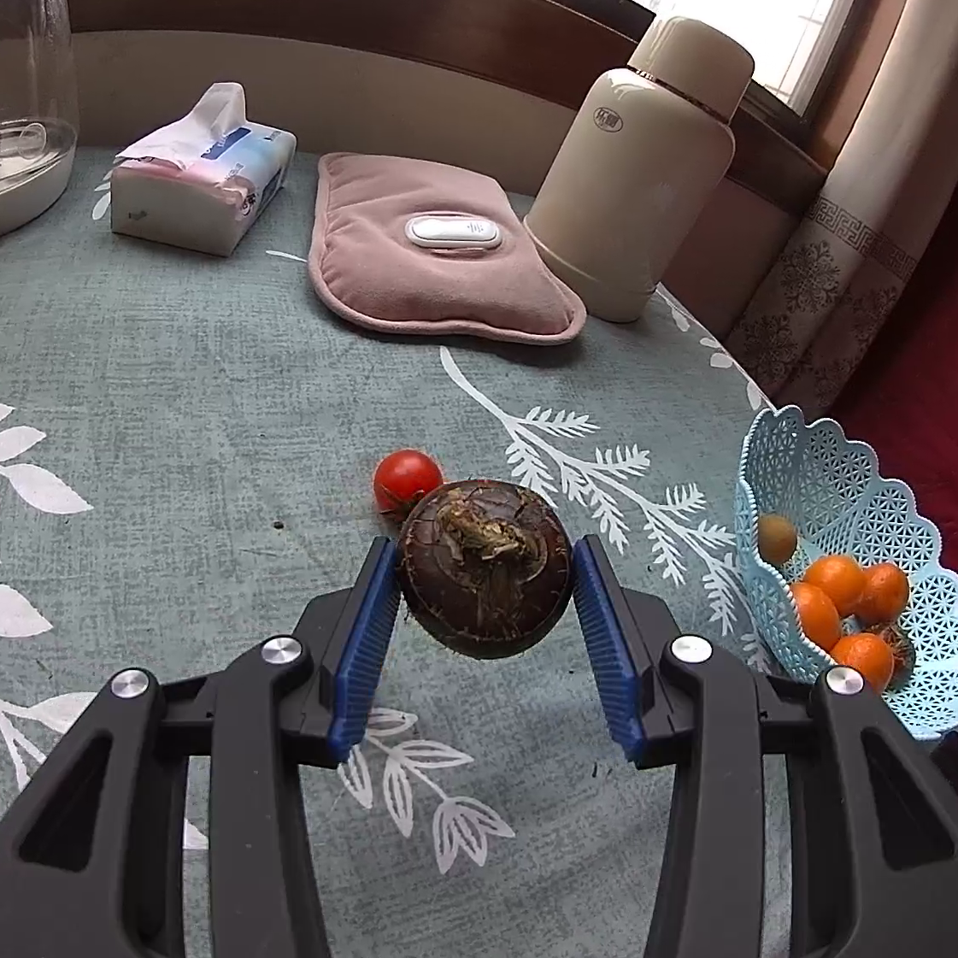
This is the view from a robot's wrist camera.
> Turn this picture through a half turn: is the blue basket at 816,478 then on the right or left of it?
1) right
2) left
2
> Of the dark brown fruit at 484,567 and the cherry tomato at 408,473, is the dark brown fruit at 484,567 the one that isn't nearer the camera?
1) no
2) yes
1
